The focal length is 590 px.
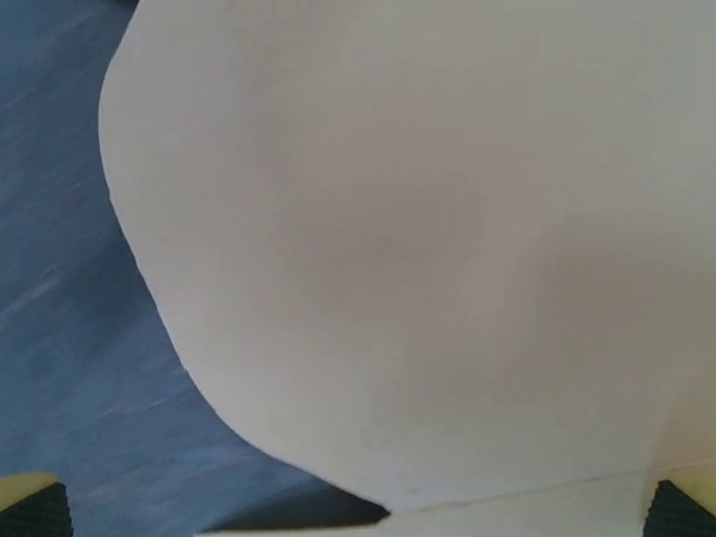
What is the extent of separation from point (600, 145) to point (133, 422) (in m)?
0.11

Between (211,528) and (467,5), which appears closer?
(467,5)

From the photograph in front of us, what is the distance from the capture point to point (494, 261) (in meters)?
0.10

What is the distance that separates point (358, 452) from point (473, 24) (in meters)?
0.08

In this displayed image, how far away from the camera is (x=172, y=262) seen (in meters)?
0.12

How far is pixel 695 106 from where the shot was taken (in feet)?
0.31

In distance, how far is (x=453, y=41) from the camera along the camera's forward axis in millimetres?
99

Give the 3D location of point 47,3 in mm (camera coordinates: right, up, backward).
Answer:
(-60, 51, -112)

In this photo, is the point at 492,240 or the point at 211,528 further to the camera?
the point at 211,528

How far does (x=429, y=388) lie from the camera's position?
0.359 ft

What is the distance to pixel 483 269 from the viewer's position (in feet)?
0.34

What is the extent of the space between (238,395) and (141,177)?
0.155 ft

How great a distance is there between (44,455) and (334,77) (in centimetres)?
10.4

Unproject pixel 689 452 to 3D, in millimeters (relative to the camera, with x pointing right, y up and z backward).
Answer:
(59, -32, -102)

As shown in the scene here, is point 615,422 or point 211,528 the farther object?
point 211,528

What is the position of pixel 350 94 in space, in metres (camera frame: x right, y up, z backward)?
(-0.001, 0.031, -0.104)

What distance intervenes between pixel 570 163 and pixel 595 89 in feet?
0.04

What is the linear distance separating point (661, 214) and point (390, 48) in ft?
0.17

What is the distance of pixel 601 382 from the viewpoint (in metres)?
0.10

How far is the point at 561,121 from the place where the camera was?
0.320 ft

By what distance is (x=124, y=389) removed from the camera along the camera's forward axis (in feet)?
0.40
